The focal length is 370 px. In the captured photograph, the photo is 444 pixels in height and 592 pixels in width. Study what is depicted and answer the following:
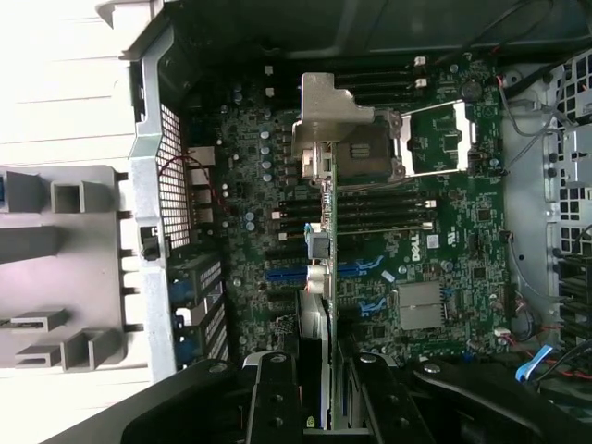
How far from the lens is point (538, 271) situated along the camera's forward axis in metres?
0.382

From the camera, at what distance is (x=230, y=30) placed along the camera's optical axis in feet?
0.949

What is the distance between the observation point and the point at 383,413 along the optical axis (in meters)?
0.079

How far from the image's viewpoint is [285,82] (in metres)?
0.349

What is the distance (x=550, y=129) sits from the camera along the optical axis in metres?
0.333

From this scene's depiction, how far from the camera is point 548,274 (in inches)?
15.05

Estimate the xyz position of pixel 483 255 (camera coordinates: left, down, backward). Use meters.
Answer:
(-0.190, 0.029, -0.365)

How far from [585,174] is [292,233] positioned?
243 millimetres

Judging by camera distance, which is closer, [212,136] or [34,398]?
[212,136]

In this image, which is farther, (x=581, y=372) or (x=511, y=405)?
(x=581, y=372)

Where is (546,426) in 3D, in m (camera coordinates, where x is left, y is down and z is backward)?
(-0.052, 0.042, -0.075)

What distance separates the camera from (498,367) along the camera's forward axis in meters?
0.345

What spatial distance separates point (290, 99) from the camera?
0.351 meters

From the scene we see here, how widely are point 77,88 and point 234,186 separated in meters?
0.193

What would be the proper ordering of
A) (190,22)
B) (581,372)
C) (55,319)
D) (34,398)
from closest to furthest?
(190,22) < (581,372) < (55,319) < (34,398)

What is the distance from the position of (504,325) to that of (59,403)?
47.3 cm

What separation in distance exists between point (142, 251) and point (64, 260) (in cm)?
22.8

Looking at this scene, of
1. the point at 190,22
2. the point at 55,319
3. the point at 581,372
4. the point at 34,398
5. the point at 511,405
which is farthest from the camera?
the point at 34,398

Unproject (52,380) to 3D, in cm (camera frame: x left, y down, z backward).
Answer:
(25.8, 16.4, -38.3)

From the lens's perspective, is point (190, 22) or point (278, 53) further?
point (278, 53)

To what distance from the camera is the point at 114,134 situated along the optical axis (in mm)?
370

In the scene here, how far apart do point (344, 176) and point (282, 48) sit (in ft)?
0.433

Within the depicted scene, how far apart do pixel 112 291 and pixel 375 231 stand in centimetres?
27.5
